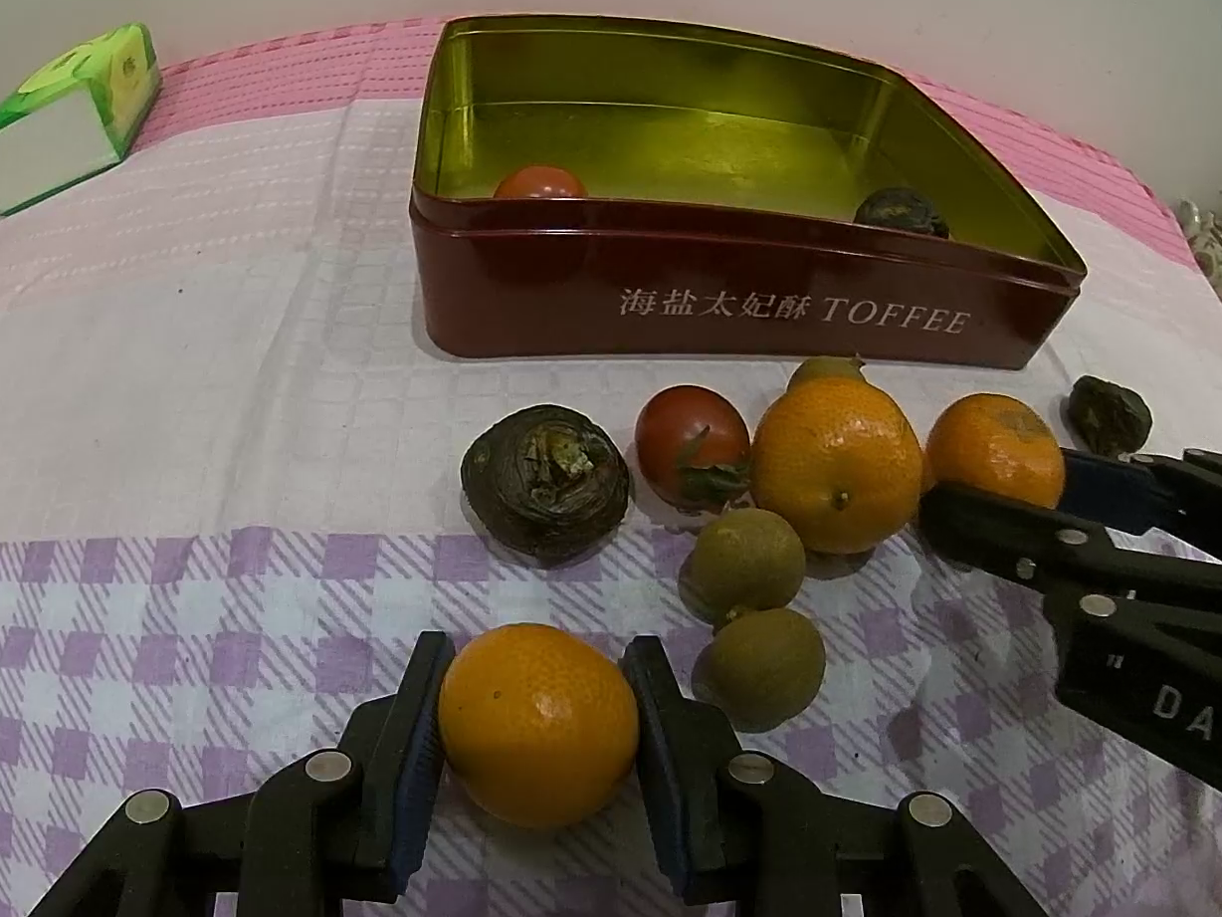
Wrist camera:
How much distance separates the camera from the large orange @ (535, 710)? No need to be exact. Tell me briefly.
9 centimeters, roughly.

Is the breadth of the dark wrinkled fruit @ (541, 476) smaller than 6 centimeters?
Yes.

